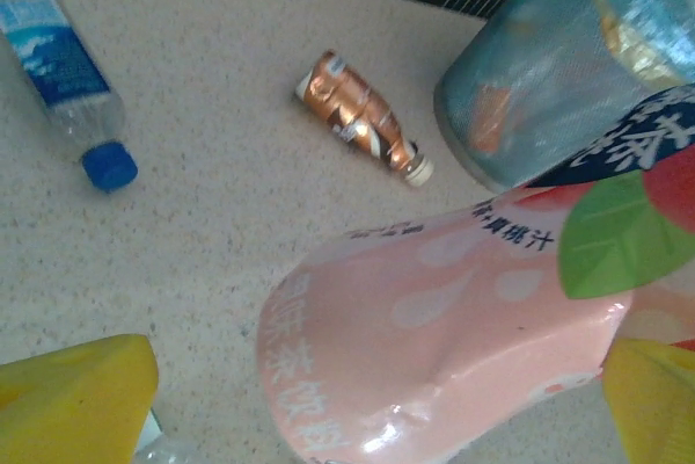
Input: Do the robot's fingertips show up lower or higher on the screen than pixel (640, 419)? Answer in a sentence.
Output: In the picture, the robot's fingertips appear higher than pixel (640, 419).
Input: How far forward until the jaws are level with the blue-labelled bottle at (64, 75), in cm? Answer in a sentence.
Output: The axial distance from the jaws to the blue-labelled bottle at (64, 75) is 23 cm.
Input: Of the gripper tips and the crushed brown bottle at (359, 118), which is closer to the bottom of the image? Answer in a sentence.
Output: The gripper tips are closer to the bottom edge than the crushed brown bottle at (359, 118).
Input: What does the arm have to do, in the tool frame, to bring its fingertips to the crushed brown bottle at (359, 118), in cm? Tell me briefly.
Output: Shift 2 cm left, 6 cm down and 36 cm forward.
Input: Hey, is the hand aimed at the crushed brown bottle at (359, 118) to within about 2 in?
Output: nope
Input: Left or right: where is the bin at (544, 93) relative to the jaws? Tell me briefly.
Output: Measured against the claw, the bin at (544, 93) lies right.
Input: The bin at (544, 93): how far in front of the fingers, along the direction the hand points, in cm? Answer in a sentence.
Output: In the gripper's forward direction, the gap from the tips to the bin at (544, 93) measures 37 cm.
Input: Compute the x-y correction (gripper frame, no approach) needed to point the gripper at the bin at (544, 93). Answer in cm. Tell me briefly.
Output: The gripper should go 16 cm right and 4 cm down.
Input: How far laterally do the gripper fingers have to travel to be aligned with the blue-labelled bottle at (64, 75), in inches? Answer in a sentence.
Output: The off-center distance of the blue-labelled bottle at (64, 75) from the gripper centerline is 8 in left.
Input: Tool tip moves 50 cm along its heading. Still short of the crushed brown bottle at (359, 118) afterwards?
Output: nope
